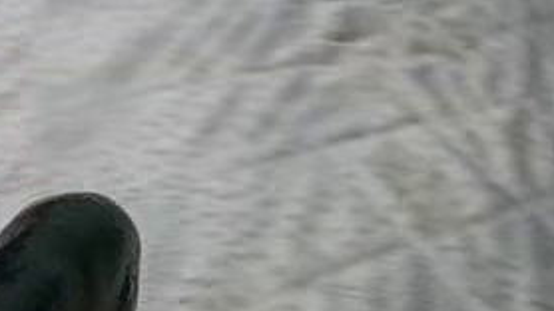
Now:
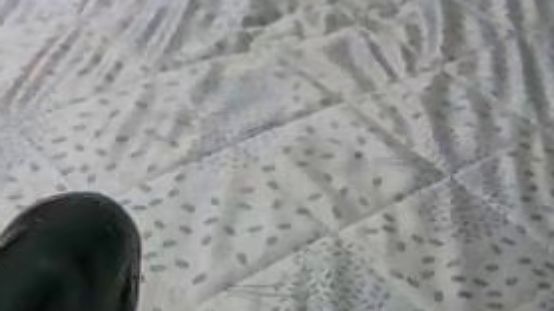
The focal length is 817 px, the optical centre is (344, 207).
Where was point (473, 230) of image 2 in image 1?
[549, 259]
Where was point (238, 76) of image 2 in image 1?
[323, 86]
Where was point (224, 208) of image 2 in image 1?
[304, 207]
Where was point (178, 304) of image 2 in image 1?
[255, 293]
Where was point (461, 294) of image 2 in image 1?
out of view
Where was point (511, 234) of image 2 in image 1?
out of view
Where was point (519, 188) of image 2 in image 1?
out of view
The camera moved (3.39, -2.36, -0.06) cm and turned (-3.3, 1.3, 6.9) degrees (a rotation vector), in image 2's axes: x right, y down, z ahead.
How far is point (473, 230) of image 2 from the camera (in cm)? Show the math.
Same point in image 1: (549, 259)
Lens distortion: small
Without the rotation = (549, 259) rotated by (3.3, -1.3, -6.9) degrees = (531, 188)
Shift in x = 531 − 473 = 58 px
Pixels from centre = 531 − 344 = 187 px
Depth = (focal length × move right − pixels from centre × move ahead) ÷ shift = (817 × 3.39 − 187 × (-0.06)) ÷ 58 = (2769.63 − (-11.22)) ÷ 58 = 2780.85 ÷ 58 = 47.9 cm
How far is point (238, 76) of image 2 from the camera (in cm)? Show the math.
Same point in image 1: (323, 86)
Lens distortion: small
Without the rotation = (323, 86) rotated by (3.3, -1.3, -6.9) degrees = (287, 42)
Shift in x = 287 − 238 = 49 px
Pixels from centre = 287 − 344 = -57 px
Depth = (focal length × move right − pixels from centre × move ahead) ÷ shift = (817 × 3.39 − (-57) × (-0.06)) ÷ 49 = (2769.63 − 3.42) ÷ 49 = 2766.21 ÷ 49 = 56.5 cm
